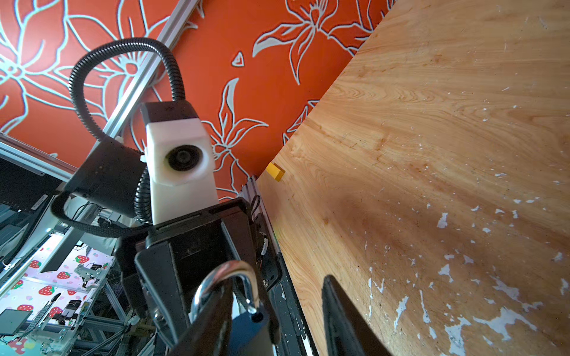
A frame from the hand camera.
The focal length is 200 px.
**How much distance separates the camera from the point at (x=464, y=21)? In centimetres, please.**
About 36.9 cm.

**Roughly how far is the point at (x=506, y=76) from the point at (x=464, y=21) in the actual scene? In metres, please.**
About 0.176 m.

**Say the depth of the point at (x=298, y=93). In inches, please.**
About 26.5 in.

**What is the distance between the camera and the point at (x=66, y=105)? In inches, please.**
About 20.7 in.

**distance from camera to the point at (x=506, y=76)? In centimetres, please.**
About 27.0 cm.

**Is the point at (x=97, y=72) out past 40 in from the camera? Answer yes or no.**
No.

